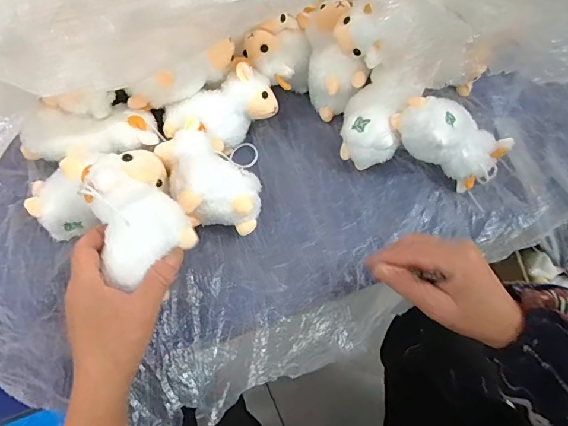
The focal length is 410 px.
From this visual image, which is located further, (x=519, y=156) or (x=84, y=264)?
(x=519, y=156)

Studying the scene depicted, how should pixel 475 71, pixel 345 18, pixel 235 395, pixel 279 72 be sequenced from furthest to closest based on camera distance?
pixel 475 71
pixel 279 72
pixel 345 18
pixel 235 395

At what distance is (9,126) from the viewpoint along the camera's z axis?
33.4cm

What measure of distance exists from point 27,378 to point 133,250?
0.12 m

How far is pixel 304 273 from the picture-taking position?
0.39m

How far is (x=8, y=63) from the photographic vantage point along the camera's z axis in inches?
12.35

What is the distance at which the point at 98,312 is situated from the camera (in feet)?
0.96

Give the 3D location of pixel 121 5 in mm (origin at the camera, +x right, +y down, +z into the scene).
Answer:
(-111, -142, 278)

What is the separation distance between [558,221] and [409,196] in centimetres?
15.3

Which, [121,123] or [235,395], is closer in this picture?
[235,395]

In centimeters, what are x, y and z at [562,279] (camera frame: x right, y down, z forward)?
(50.2, 12.0, 73.1)

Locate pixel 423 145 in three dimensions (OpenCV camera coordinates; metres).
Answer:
(0.138, -0.067, 0.401)

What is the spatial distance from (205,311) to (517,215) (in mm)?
333

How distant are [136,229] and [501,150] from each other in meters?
0.36

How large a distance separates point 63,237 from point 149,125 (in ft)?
0.45

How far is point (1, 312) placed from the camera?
13.65 inches

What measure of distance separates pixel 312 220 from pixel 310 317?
0.324 feet

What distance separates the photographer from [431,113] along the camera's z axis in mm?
389

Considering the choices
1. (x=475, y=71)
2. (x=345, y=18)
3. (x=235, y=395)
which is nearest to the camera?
(x=235, y=395)

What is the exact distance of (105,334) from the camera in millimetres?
290

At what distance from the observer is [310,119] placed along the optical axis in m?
0.49

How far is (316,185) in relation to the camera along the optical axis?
0.44 meters
